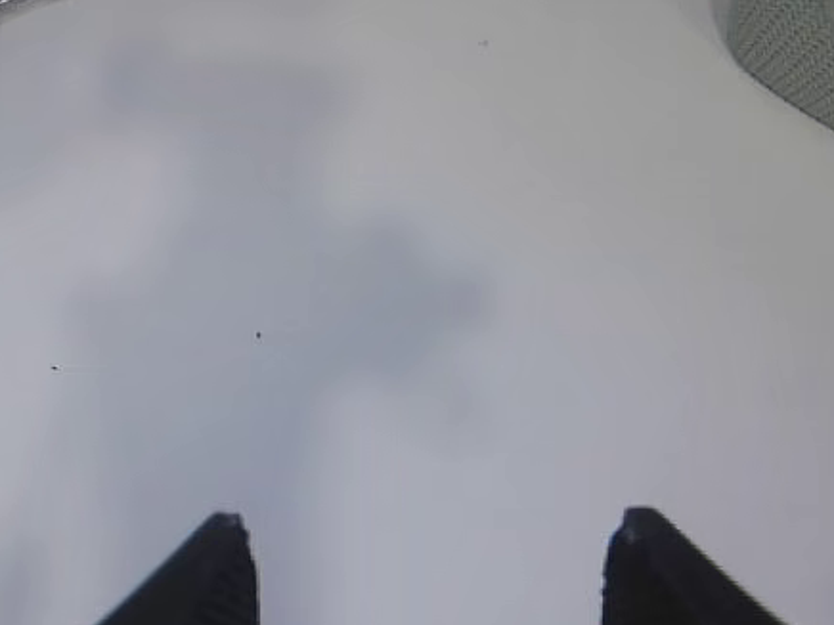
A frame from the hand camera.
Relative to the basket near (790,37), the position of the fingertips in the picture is lower.
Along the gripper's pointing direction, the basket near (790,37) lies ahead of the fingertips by 34 centimetres.
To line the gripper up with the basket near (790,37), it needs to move 17 centimetres to the right.
